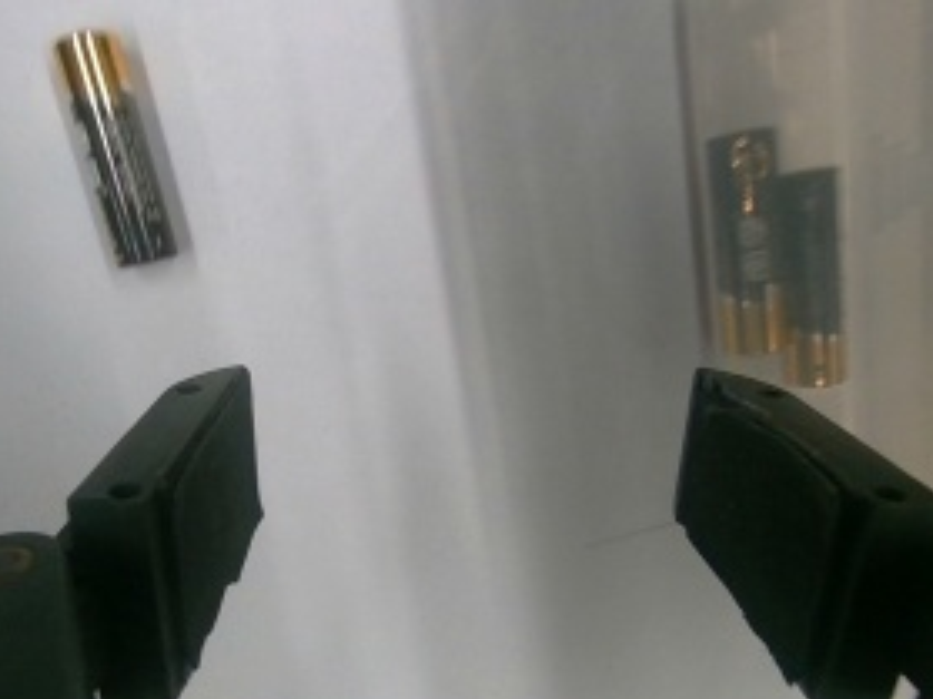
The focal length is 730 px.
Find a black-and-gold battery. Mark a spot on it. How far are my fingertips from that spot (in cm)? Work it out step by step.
Where the fingertips would meet: pixel (467, 443), depth ≈ 11.2 cm
Black-and-gold battery: pixel (88, 48), depth ≈ 15.2 cm
Ahead = object depth - fingertip depth = 15.2 - 11.2 = 4.0 cm
Right of the fingertips ≈ -7.7 cm
Down from the fingertips ≈ -8.1 cm
Total distance = √(ahead² + right² + down²) = √(4.0² + (-7.7)² + (-8.1)²) = 11.9 cm
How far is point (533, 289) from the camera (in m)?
0.190
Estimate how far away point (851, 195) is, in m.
0.194
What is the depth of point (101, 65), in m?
0.154
